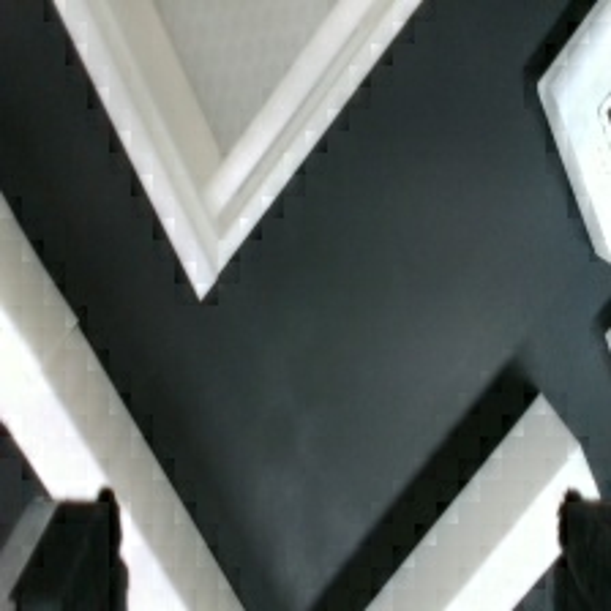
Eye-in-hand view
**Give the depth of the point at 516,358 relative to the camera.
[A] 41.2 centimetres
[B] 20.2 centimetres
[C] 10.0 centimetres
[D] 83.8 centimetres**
B

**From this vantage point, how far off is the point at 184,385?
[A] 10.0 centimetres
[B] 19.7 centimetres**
B

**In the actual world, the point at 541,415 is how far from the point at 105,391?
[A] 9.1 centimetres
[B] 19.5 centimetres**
B

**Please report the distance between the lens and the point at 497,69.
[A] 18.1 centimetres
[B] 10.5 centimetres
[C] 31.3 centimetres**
A

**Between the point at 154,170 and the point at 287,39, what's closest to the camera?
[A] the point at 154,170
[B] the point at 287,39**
A

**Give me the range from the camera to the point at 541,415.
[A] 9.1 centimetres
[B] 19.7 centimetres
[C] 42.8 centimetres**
B

